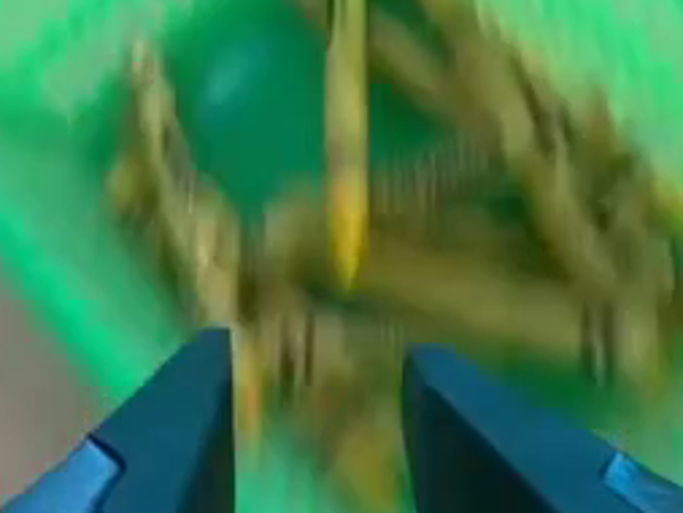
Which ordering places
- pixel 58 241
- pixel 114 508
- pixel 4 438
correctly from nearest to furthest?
1. pixel 114 508
2. pixel 58 241
3. pixel 4 438

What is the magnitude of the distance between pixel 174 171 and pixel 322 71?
3.9 centimetres

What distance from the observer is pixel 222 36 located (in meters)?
0.194

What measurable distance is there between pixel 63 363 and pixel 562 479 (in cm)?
14.4

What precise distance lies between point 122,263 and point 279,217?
0.033 metres

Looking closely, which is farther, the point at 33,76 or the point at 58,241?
the point at 33,76

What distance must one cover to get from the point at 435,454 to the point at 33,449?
0.415 ft

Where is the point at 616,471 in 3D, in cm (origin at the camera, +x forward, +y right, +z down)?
(7.5, 2.2, 1.8)

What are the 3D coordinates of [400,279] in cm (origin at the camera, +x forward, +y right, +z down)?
(16.7, 1.1, 0.4)

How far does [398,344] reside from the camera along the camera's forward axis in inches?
6.75

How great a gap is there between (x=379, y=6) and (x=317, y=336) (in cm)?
7.1

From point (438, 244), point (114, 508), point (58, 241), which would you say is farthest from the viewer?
point (438, 244)

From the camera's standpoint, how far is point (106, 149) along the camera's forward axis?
19.1 centimetres

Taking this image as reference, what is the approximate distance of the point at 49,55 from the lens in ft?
0.563

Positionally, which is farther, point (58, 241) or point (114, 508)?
point (58, 241)

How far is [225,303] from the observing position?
0.171 m

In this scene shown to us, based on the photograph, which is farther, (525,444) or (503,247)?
(503,247)

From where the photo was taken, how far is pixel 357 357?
0.562 feet

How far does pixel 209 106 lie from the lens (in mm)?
192

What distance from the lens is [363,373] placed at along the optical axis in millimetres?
172

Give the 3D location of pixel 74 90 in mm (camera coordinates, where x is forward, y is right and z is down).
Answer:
(183, -58, -36)

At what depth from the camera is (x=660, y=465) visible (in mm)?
148

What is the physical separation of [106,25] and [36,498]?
5.18 inches
